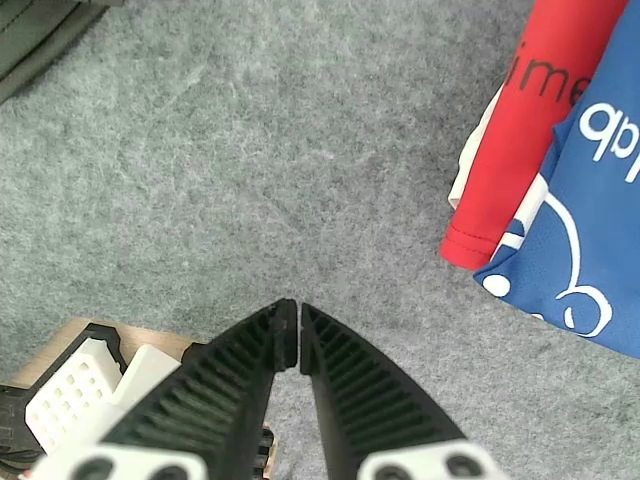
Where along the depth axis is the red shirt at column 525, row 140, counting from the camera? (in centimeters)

18.3 centimeters

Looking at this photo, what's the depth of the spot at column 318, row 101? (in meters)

0.207 meters

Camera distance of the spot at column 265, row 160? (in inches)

8.5 inches

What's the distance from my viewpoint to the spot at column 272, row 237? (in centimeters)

22.9 centimeters

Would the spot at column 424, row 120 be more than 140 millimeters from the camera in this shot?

yep

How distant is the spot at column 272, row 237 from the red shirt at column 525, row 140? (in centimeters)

12.4 centimeters

